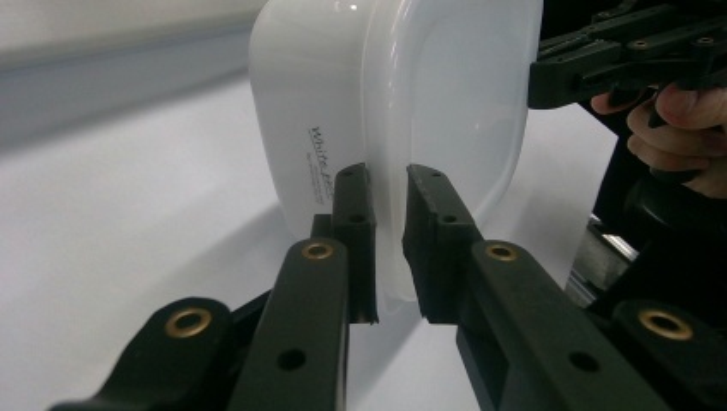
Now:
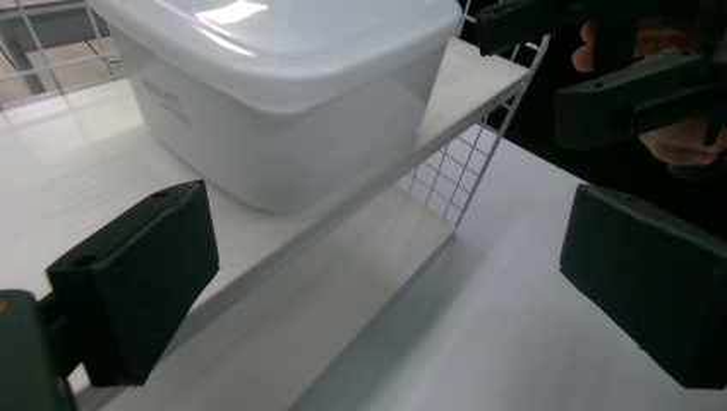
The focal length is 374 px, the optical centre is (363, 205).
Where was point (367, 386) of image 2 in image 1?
[165, 90]
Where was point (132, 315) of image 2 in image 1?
on the gripper
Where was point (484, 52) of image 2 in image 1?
moved
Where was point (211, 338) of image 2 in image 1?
out of view
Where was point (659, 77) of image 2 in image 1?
moved
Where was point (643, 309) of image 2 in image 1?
on the gripper
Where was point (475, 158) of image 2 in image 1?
out of view
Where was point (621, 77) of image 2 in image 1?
moved
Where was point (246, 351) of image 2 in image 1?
out of view
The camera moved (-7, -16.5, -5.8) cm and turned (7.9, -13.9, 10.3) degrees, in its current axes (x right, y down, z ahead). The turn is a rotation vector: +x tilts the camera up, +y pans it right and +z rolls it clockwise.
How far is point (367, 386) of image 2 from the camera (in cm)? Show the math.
In image 1: (165, 90)
Lens distortion: small
Without the rotation = (165, 90) rotated by (-7.9, 13.9, -10.3) degrees = (262, 177)
Shift in y = 177 - 386 = -209 px
Pixels from centre = 177 - 205 = -28 px
Depth = (focal length * move down - pixels from centre * move ahead) / shift = (374 * (-16.5) - (-28) * (-5.8)) / (-209) = (-6171 - 162.4) / (-209) = -6333.4 / (-209) = 30.3 cm
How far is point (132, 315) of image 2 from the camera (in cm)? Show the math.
In image 1: it moves with the camera, so can't triangulate
Estimated depth ≈ 5.6 cm
